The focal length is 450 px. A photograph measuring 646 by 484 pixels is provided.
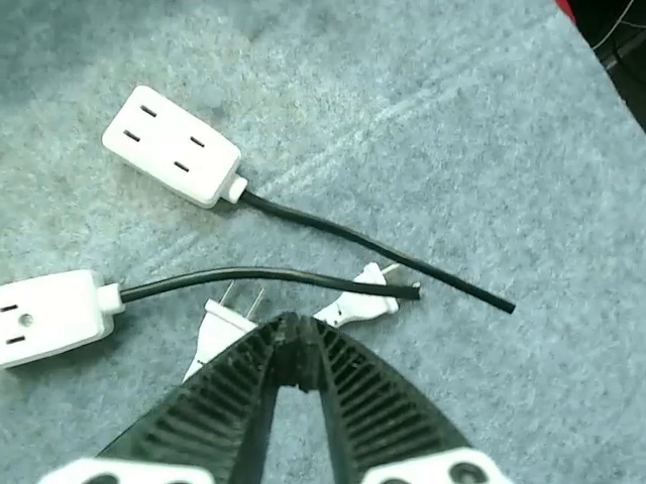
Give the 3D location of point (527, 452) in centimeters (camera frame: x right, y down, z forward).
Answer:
(9.4, 10.1, 22.1)

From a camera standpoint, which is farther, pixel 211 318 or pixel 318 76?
pixel 318 76

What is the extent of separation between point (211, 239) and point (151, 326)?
0.05 meters

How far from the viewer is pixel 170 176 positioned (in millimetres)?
193

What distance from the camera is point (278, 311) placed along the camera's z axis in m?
0.21

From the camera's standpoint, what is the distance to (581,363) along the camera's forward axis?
0.23m

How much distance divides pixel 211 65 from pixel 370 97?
79mm

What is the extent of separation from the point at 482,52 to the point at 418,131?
5.8cm

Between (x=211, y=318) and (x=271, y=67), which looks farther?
(x=271, y=67)

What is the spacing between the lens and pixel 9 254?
19.4 centimetres

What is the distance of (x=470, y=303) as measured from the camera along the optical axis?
0.23 meters

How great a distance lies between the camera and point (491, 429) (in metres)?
0.22

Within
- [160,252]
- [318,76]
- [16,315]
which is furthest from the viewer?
[318,76]

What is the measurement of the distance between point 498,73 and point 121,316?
221 millimetres

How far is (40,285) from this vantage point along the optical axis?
175mm

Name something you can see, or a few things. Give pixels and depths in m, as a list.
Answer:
- carpet [404, 182]: 0.227 m

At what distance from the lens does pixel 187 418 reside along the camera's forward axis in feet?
0.29

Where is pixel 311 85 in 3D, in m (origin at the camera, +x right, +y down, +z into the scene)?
(-0.011, -0.078, 0.224)
